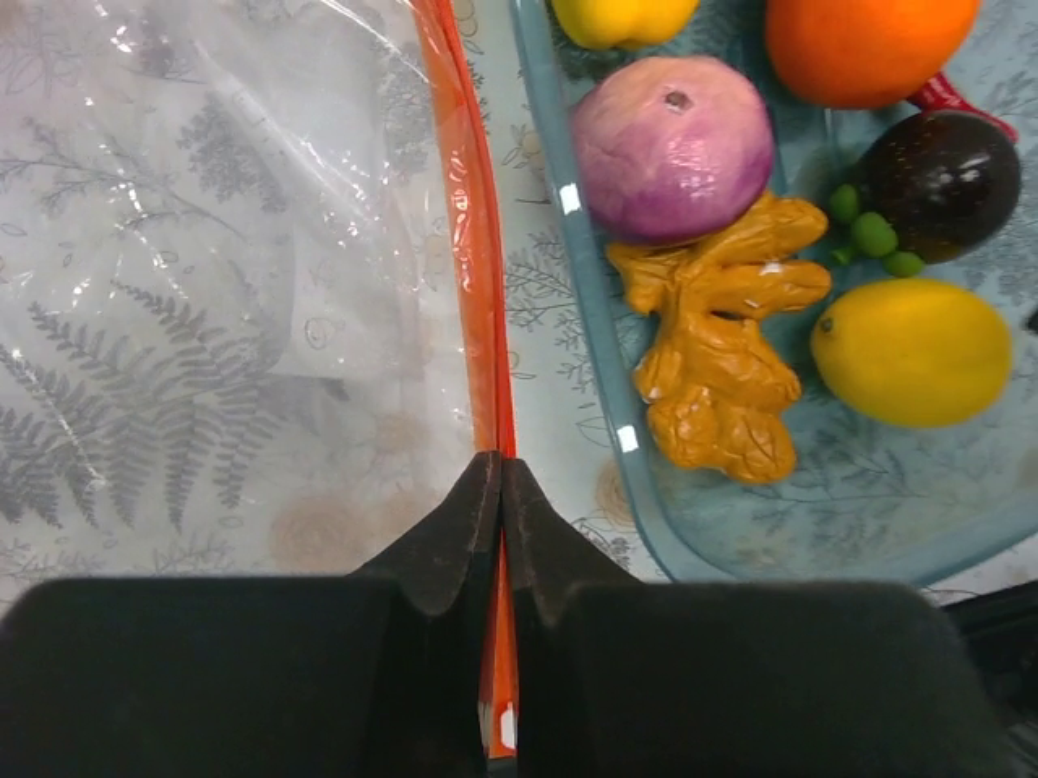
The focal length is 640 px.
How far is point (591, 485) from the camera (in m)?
0.300
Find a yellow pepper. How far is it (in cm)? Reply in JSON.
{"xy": [657, 28], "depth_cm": 23.5}
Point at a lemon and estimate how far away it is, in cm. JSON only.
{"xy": [913, 352], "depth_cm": 26.2}
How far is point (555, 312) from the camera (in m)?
0.283
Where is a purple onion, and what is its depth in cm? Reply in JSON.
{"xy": [672, 133], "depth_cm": 21.7}
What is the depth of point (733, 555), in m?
0.324
